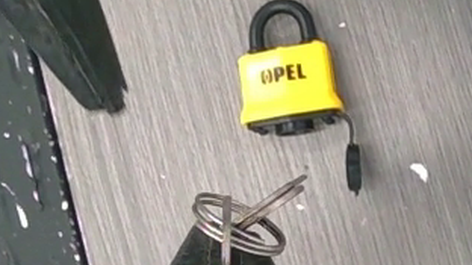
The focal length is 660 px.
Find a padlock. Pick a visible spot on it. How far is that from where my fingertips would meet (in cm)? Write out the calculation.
Where the fingertips would meet: at (227, 241), depth ≈ 14.9 cm
Padlock: at (292, 103), depth ≈ 31.2 cm
Forward = object depth - fingertip depth = 31.2 - 14.9 = 16.3 cm
Right of the fingertips ≈ 2.7 cm
Down from the fingertips ≈ -4.7 cm
Distance = sqrt(forward^2 + right^2 + down^2) = sqrt(16.3^2 + 2.7^2 + (-4.7)^2) = 17.2 cm
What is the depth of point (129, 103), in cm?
36.6
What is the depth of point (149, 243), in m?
0.365
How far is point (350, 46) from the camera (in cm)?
33.1
